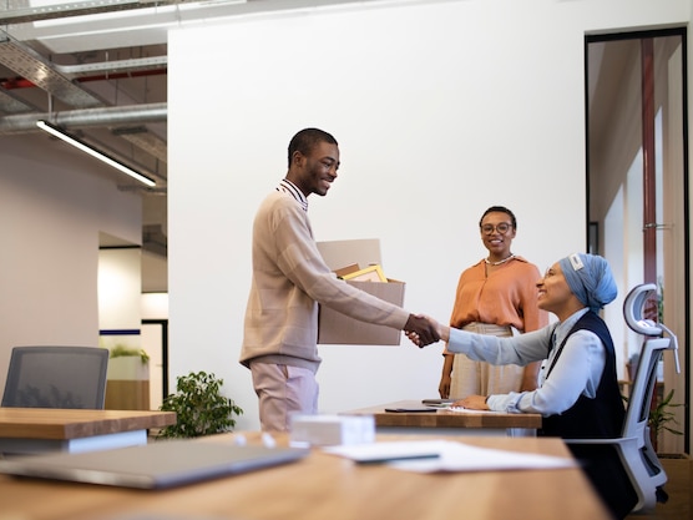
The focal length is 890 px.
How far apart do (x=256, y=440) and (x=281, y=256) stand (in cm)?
160

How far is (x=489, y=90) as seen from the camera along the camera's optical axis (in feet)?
19.3

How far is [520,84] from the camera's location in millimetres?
5844

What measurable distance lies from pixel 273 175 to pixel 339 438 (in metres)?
5.02

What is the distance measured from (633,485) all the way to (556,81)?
11.7ft

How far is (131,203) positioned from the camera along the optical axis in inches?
490

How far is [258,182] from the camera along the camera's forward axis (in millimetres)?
6197

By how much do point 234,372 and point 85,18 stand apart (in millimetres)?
2971

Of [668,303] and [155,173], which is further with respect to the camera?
[155,173]

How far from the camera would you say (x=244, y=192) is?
6208mm

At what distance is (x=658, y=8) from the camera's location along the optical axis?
18.6ft

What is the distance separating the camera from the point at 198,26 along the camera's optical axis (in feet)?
21.1

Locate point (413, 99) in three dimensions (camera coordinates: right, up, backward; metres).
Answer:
(0.45, 1.09, -6.00)

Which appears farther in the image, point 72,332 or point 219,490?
point 72,332

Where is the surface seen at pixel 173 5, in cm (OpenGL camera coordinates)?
(-127, 187, -650)

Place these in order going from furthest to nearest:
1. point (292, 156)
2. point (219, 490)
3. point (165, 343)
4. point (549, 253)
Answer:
point (165, 343)
point (549, 253)
point (292, 156)
point (219, 490)

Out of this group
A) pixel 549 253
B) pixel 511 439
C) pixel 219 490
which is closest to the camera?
pixel 219 490

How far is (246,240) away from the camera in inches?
242

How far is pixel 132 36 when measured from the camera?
6.69m

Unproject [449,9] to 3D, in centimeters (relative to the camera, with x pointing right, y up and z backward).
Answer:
(69, 169, -599)

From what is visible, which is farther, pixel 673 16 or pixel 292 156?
pixel 673 16

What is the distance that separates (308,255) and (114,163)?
22.4 ft

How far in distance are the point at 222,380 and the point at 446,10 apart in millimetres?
2945
